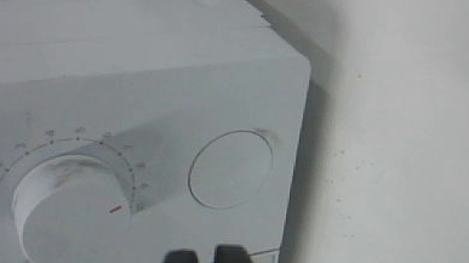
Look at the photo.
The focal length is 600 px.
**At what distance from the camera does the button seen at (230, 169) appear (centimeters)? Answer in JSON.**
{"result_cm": 22.4}

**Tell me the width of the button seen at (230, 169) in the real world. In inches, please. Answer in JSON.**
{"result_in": 1.3}

